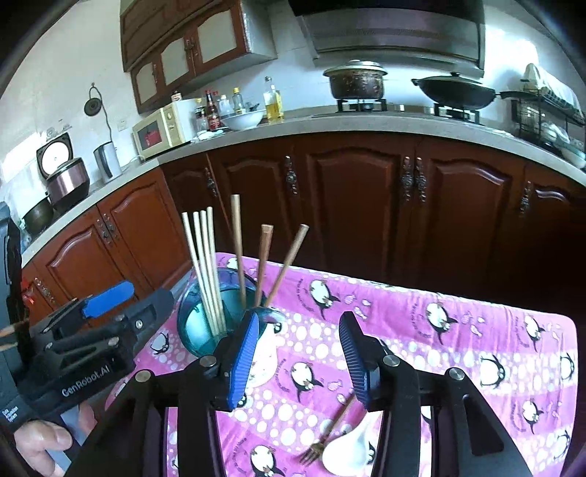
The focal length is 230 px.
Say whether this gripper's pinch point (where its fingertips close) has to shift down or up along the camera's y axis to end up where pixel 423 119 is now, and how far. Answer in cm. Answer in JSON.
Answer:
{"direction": "up", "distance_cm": 42.1}

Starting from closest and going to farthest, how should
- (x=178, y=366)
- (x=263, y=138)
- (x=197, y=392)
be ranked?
(x=197, y=392)
(x=178, y=366)
(x=263, y=138)

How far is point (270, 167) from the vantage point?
77.2cm

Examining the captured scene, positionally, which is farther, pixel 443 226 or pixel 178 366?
pixel 443 226

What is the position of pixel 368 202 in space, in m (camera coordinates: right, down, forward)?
(0.243, -0.193, 0.709)

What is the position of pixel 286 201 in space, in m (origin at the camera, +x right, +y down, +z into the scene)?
(-0.033, -0.225, 0.842)

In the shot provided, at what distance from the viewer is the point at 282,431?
231 millimetres

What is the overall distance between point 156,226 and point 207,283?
1021 mm

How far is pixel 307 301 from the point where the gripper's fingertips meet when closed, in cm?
24.3

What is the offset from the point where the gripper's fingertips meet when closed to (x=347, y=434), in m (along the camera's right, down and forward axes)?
(0.062, 0.175, 0.081)

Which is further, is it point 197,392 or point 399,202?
point 399,202

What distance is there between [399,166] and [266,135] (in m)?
0.445

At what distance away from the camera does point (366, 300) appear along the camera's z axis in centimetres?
33.2

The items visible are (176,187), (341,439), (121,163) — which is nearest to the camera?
(341,439)

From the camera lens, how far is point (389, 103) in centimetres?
85.1

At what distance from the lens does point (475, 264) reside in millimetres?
640

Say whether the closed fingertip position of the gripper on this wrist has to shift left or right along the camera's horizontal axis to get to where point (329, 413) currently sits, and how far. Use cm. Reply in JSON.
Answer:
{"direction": "right", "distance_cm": 4.3}

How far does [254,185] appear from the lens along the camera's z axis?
85.1cm

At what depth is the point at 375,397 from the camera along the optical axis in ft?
0.225

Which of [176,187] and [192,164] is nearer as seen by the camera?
[192,164]

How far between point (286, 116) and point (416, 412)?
4.290 ft

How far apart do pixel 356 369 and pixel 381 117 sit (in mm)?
647

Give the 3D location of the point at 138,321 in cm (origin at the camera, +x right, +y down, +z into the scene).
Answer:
(-9.5, 3.7, 11.0)

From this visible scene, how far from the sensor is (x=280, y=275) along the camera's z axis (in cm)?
21.9

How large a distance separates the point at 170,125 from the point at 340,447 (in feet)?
4.982

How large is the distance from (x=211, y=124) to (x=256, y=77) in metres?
0.414

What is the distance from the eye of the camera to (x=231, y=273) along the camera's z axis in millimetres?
291
